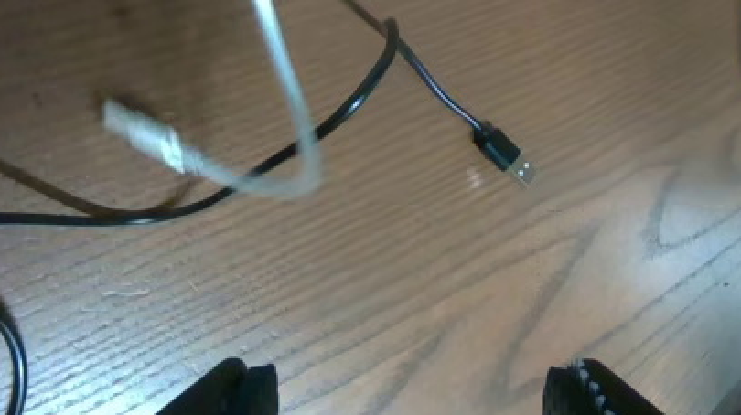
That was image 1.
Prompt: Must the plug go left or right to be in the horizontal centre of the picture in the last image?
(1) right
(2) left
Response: 2

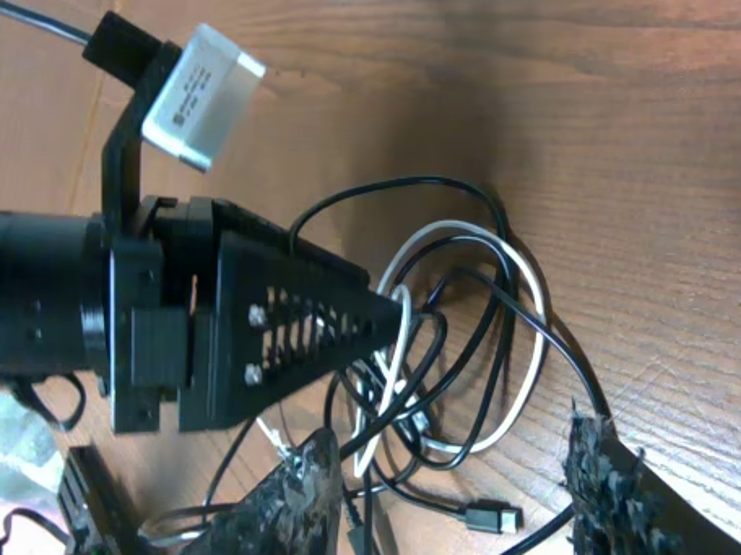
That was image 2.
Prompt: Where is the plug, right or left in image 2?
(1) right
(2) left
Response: 1

